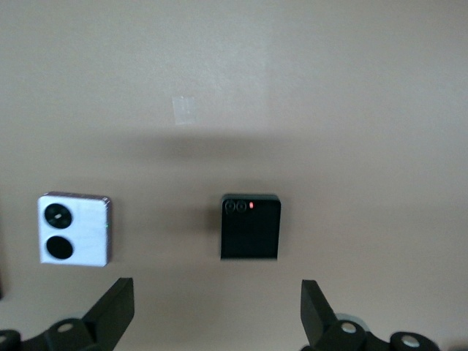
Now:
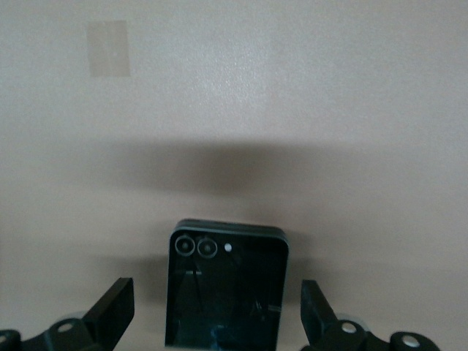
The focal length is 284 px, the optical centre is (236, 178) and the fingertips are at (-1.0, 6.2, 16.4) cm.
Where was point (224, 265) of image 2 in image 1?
[249, 214]
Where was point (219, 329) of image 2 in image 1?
[248, 245]
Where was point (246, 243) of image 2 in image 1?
[259, 202]
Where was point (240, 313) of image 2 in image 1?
[258, 236]
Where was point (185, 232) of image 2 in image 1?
[230, 200]
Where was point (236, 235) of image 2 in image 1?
[254, 199]
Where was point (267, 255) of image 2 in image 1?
[270, 207]
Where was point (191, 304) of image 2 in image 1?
[234, 233]
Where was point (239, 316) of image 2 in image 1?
[258, 238]
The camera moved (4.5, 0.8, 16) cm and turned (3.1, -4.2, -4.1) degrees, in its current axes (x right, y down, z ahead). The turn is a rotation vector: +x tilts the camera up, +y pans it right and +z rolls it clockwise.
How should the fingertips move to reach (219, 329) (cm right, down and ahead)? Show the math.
Match in image 1: (248, 245)
Lens distortion: small
Without the rotation = (248, 245) rotated by (-3.1, 4.2, 4.1) degrees = (264, 263)
Shift in y = 263 - 329 = -66 px
Pixels from centre = 263 - 178 = 85 px
Depth = (focal length × move down - pixels from centre × move ahead) / shift = (284 × 0.8 - 85 × 16) / (-66) = (227.2 - 1360) / (-66) = -1132.8 / (-66) = 17.2 cm
Right of the camera = (x - centre x) × depth / focal length = (219 - 236) × 17.2 / 284 = -1.0 cm
Down from the camera = (y - centre y) × depth / focal length = (329 - 178) × 17.2 / 284 = 9.1 cm
From the fingertips = (right, down, depth) - fingertips = (-1.0, 9.1, 17.2) - (-1.0, 6.2, 16.4) = (0.0, 2.9, 0.8) cm
Is that point where the fingertips would close? no
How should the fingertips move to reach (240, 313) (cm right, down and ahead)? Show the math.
Match in image 1: (258, 236)
Lens distortion: small
Without the rotation = (258, 236) rotated by (-3.1, 4.2, 4.1) degrees = (275, 255)
Shift in y = 255 - 313 = -58 px
Pixels from centre = 255 - 178 = 77 px
Depth = (focal length × move down - pixels from centre × move ahead) / shift = (284 × 0.8 - 77 × 16) / (-58) = (227.2 - 1232) / (-58) = -1004.8 / (-58) = 17.3 cm
Right of the camera = (x - centre x) × depth / focal length = (240 - 236) × 17.3 / 284 = 0.2 cm
Down from the camera = (y - centre y) × depth / focal length = (313 - 178) × 17.3 / 284 = 8.2 cm
From the fingertips = (right, down, depth) - fingertips = (0.2, 8.2, 17.3) - (-1.0, 6.2, 16.4) = (1.2, 2.0, 0.9) cm
Is that point where the fingertips would close? no
